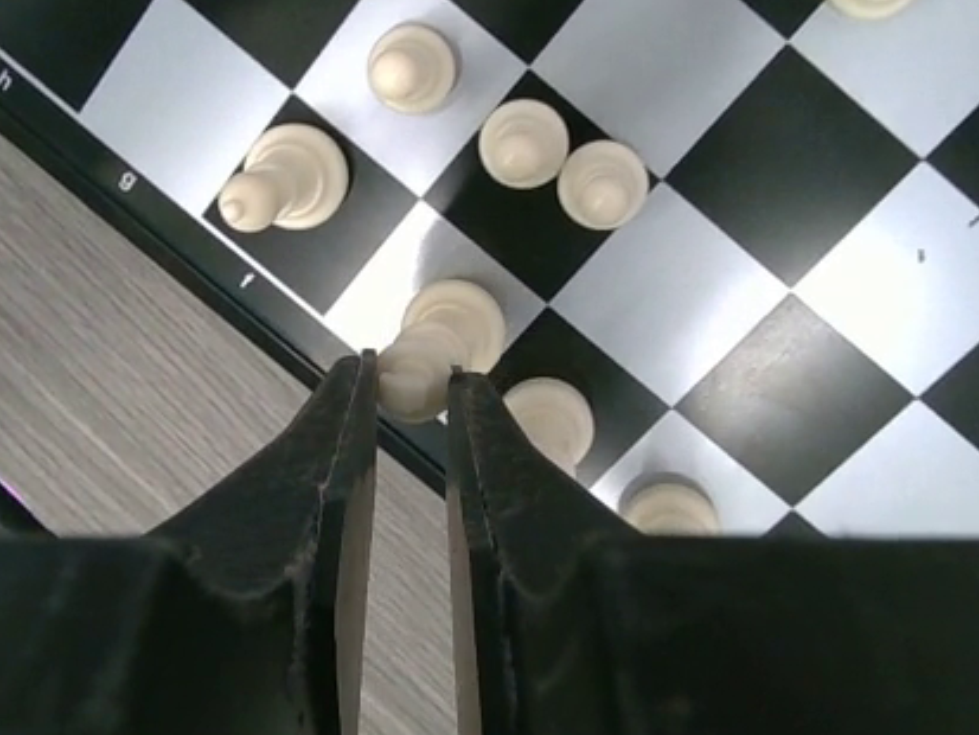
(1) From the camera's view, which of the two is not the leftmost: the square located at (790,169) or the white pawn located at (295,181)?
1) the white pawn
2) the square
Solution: 2)
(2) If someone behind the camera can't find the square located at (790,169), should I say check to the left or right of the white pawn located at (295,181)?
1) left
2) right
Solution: 2)
